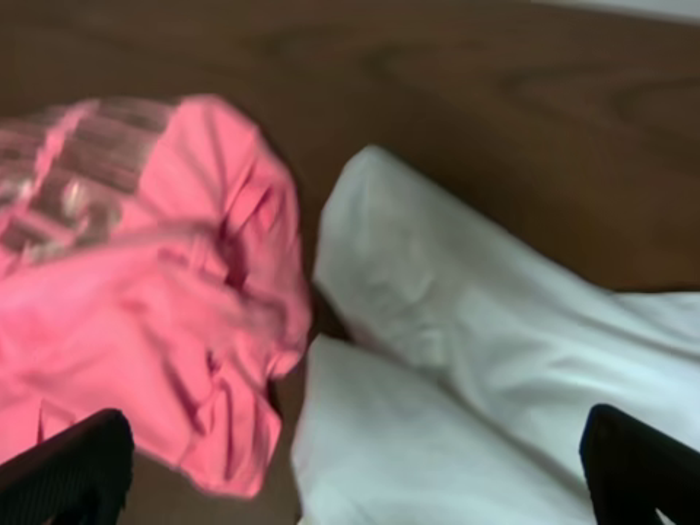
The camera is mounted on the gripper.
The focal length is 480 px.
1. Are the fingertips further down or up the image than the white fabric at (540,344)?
The fingertips are further down in the image.
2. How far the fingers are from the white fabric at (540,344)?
The gap is 232mm.
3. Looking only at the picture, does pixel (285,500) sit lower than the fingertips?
Yes.
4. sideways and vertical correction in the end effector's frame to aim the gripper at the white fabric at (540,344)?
Move the gripper 120mm to the right and 102mm down.
